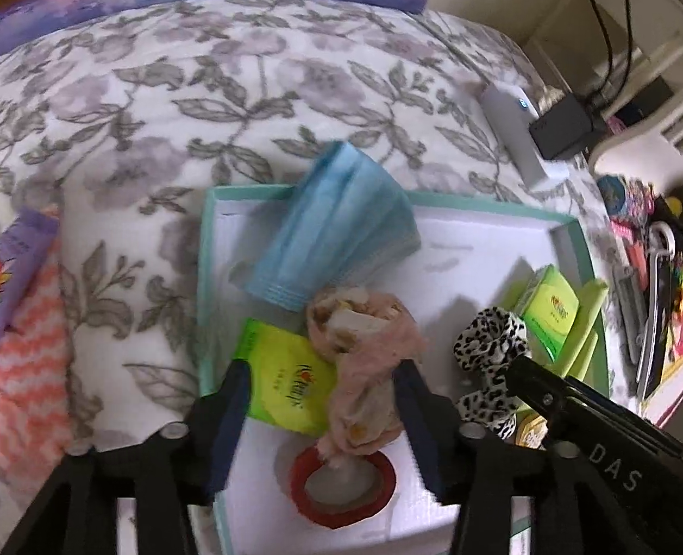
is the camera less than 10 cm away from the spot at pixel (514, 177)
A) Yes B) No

B

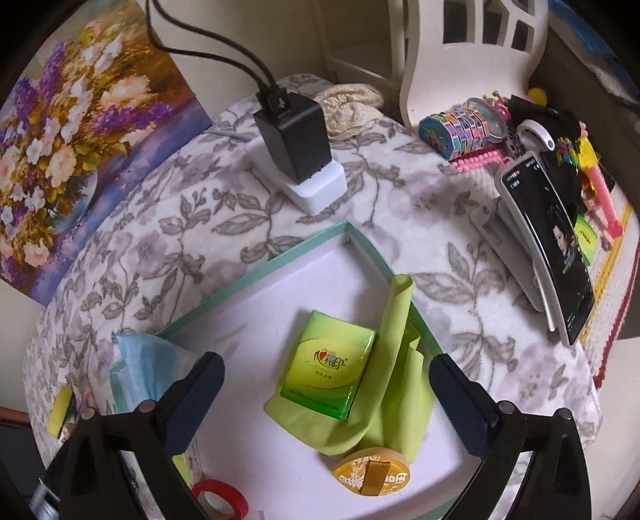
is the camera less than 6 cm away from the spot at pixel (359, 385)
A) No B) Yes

A

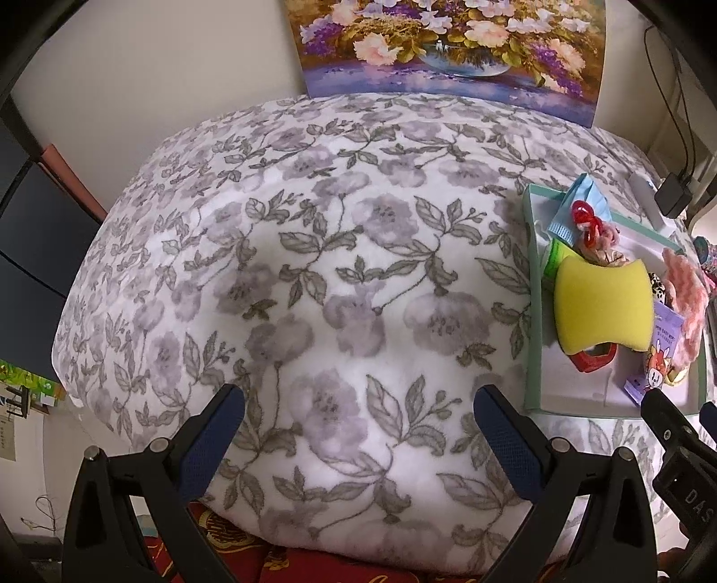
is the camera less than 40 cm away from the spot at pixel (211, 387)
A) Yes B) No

A

